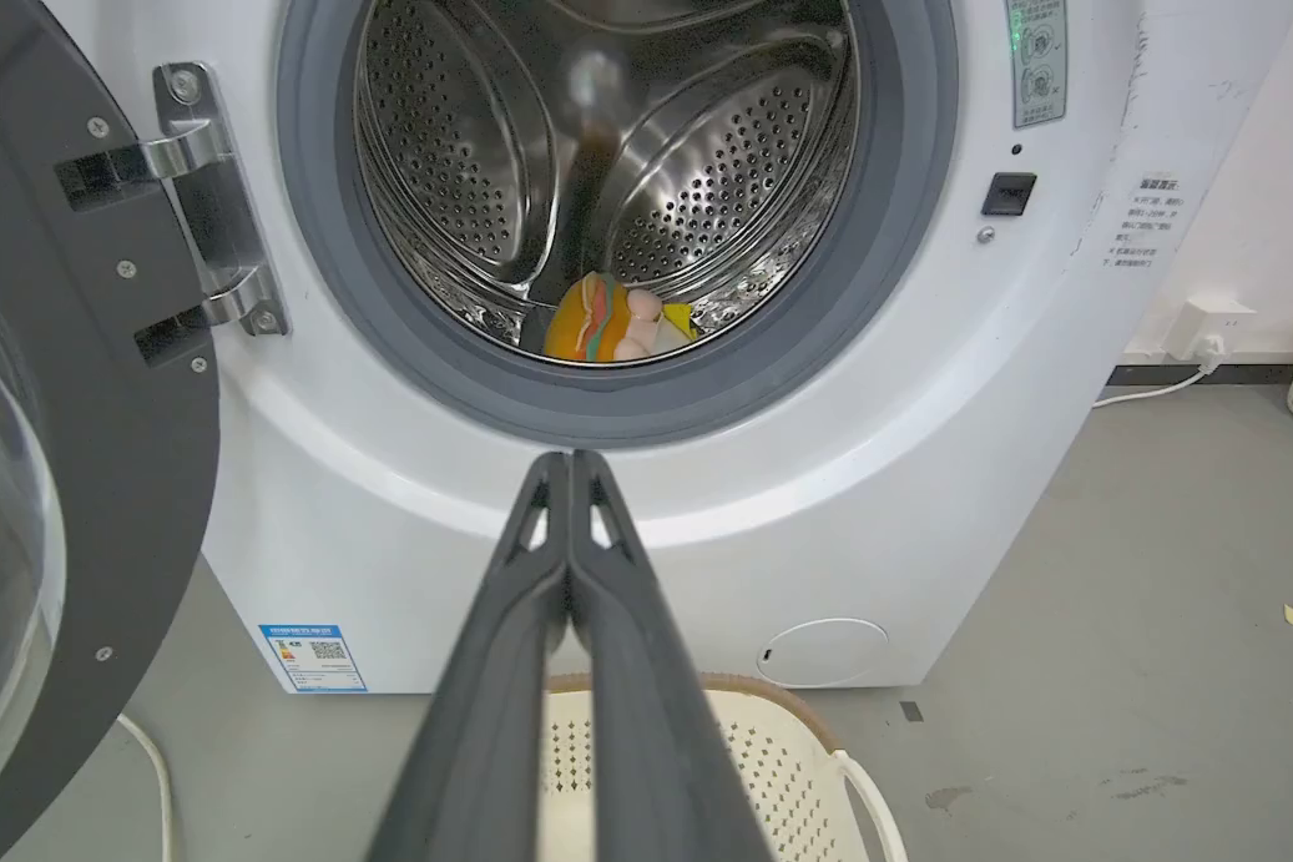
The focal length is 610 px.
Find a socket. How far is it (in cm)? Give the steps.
Pixel: (1215, 313)
Endpoints: (1188, 361), (1229, 294)
Size in the image = √((1229 - 1188)² + (361 - 294)²) = 79 px
Physical size ≈ 12.1 cm
Distance = focal length × physical size / size in the image = 610 × 12.1 / 79 = 93.4 cm
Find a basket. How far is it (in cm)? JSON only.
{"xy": [798, 771], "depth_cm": 43.9}
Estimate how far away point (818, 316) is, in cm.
36.2
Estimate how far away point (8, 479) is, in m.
0.250
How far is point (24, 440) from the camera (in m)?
0.246
